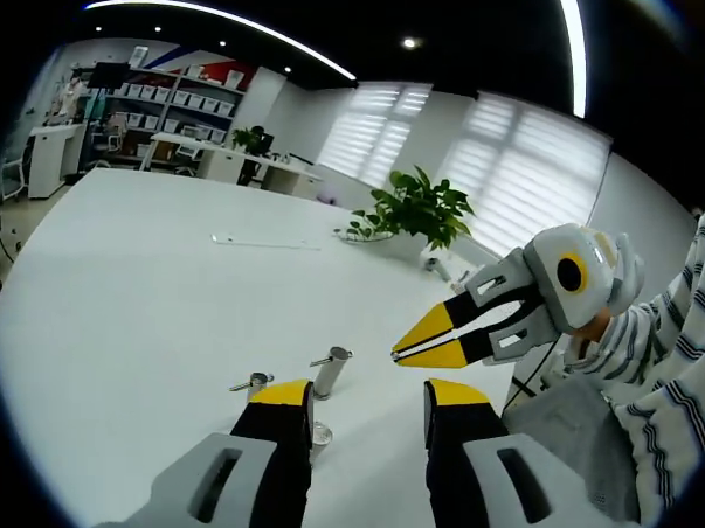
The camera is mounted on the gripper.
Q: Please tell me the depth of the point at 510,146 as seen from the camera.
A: 2074 millimeters
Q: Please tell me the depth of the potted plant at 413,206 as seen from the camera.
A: 864 millimeters
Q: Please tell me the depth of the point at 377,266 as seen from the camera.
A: 736 millimeters
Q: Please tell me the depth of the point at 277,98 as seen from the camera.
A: 4413 millimeters
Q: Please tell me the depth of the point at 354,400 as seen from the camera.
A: 255 millimeters
